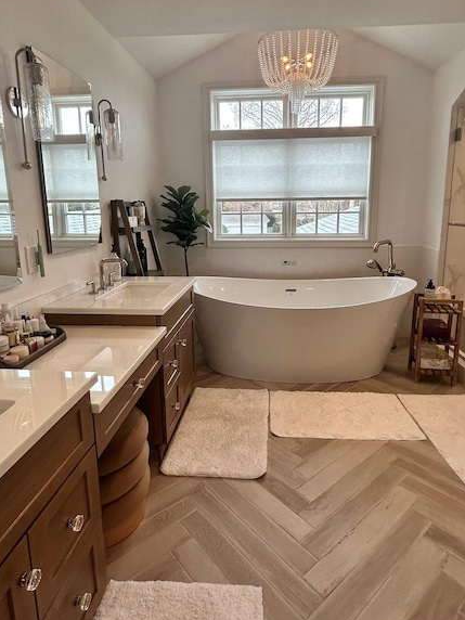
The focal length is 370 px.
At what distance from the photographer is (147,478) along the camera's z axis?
1714 millimetres

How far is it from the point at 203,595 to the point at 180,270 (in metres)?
3.03

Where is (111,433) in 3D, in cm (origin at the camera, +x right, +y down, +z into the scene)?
(-41, 41, 131)

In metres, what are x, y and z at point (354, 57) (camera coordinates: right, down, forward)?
(1.19, -2.44, 3.36)

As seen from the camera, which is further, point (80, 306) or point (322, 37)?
point (322, 37)

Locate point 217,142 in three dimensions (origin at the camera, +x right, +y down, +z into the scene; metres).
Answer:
(-0.15, -1.76, 3.73)

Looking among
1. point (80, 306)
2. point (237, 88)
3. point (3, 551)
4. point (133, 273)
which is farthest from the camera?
point (237, 88)

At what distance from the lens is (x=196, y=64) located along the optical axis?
11.6 feet

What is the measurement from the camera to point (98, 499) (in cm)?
124

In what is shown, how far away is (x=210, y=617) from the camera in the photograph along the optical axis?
1364mm

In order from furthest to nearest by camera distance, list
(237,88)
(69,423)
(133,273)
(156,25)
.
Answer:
(237,88)
(133,273)
(156,25)
(69,423)

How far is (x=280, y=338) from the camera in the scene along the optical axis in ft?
9.35

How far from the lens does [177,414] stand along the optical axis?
2.30m

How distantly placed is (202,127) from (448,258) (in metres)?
2.71

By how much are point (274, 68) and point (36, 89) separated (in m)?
1.76

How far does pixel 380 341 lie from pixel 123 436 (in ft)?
7.09

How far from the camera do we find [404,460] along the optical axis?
2099 mm

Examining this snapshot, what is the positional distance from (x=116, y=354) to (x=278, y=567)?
3.43 feet

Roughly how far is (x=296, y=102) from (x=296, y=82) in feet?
0.51

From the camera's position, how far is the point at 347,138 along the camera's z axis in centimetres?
357

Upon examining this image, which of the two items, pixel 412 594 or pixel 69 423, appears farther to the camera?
pixel 412 594

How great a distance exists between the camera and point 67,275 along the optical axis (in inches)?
82.8

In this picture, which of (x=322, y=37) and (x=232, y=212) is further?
(x=232, y=212)
